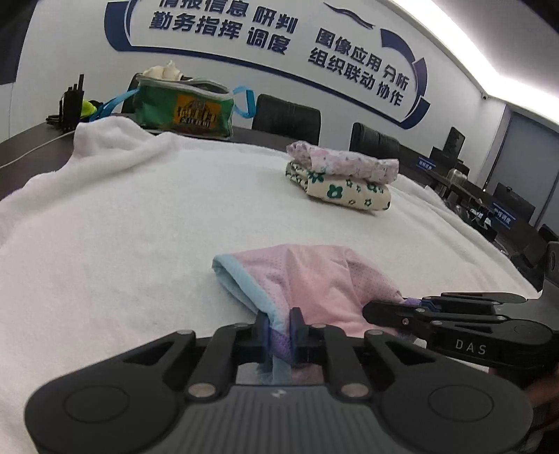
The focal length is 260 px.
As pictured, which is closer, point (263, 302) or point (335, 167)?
point (263, 302)

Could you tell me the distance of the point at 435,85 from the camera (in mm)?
2503

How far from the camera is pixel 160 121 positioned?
1.846 feet

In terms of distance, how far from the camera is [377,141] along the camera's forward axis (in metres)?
1.662

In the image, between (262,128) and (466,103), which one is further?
(466,103)

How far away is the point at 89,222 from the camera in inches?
7.99

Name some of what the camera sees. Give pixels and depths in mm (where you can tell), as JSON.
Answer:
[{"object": "small pink mesh garment", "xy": [307, 279]}, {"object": "white towel", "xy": [122, 227], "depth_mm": 216}, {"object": "green bag", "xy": [185, 108], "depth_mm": 563}]

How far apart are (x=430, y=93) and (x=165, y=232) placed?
3810 millimetres

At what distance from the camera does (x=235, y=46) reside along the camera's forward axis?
1838 mm

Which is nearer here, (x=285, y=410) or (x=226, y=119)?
(x=285, y=410)

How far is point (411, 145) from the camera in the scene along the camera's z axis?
3.025 m

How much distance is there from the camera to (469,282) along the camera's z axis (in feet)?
1.186

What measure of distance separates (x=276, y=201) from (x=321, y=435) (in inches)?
13.68

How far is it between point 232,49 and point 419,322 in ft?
8.661

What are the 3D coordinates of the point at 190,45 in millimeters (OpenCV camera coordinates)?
(-816, -1896, 1710)

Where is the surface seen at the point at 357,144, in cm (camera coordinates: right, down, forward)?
(53.1, -73.5, 161.0)

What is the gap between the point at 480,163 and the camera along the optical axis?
3.039 metres

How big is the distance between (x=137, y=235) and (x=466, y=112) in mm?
4567
